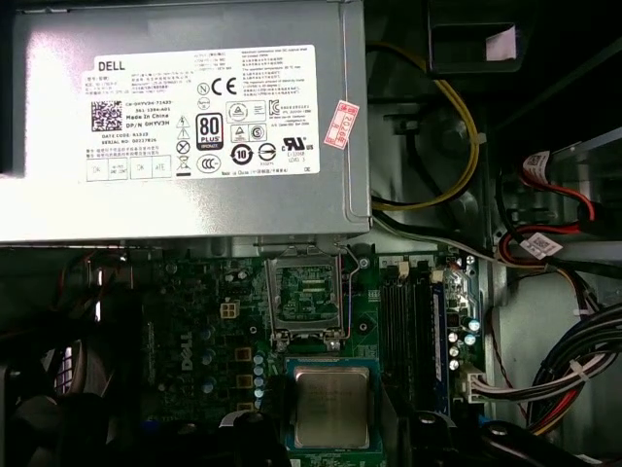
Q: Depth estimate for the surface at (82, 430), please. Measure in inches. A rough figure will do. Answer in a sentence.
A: Its depth is about 6 in.
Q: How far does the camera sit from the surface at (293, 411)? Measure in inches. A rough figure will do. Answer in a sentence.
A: It's about 6 in away.
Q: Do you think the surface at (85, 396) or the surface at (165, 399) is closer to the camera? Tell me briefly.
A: The surface at (85, 396), it seems.
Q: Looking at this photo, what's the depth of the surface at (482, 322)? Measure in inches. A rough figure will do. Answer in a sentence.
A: The camera is 10 in from the surface at (482, 322).
